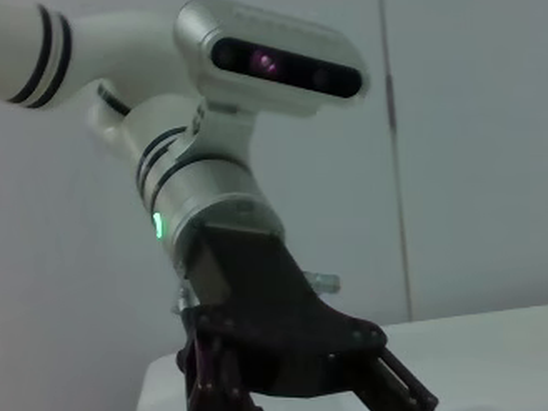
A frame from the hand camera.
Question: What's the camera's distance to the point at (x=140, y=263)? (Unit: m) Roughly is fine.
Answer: 0.79m

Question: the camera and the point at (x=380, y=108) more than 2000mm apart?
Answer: No

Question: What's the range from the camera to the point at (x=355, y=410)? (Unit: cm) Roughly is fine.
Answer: 64cm

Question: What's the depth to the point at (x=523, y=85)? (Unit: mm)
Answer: 786mm

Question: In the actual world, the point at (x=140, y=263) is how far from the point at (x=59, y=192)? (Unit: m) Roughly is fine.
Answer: 0.08m

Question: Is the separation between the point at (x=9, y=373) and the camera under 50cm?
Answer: No

